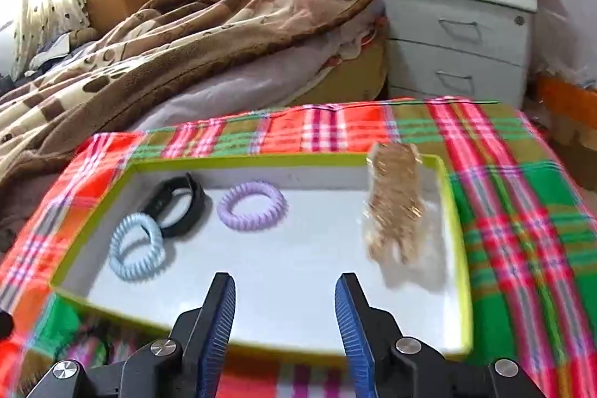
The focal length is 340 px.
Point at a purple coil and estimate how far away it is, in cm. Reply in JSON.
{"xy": [244, 223], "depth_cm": 25.0}
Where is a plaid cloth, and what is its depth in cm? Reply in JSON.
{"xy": [552, 301], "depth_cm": 15.5}
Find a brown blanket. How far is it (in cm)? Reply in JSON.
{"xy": [101, 103], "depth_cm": 50.9}
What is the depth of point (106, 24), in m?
1.806
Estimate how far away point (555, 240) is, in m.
0.184
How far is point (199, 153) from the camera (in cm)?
33.8
